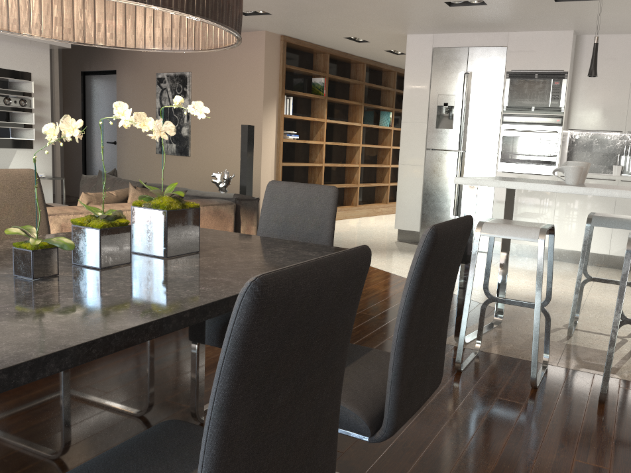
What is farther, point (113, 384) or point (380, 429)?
point (113, 384)

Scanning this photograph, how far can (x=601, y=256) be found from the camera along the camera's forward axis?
608 centimetres

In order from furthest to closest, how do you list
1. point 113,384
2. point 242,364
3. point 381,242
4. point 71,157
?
point 71,157 → point 381,242 → point 113,384 → point 242,364

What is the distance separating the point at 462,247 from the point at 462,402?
128cm

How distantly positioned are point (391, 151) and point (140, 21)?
28.3 ft

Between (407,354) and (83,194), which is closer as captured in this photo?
(407,354)

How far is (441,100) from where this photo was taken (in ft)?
22.2

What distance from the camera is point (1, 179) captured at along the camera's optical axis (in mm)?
2456

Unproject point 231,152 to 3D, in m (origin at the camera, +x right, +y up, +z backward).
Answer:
(-1.11, 1.13, -7.95)

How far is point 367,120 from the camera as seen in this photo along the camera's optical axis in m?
9.73

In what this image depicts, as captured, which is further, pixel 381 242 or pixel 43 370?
pixel 381 242

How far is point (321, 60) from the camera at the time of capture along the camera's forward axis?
27.5 ft

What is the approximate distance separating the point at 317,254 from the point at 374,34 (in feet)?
18.5

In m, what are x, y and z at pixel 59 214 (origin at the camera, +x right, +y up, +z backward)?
(-1.46, 0.12, -3.52)

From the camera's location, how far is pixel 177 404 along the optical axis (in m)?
2.03

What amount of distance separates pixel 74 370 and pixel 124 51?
852cm

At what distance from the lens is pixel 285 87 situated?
8.12 metres

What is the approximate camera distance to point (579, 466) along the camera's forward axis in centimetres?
211

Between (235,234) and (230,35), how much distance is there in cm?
95

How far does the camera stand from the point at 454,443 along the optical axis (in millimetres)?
2269

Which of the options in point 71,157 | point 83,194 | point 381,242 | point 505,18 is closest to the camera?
point 83,194

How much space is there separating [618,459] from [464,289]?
53.9 inches

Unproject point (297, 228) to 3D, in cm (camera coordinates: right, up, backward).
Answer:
(-8, 3, -258)
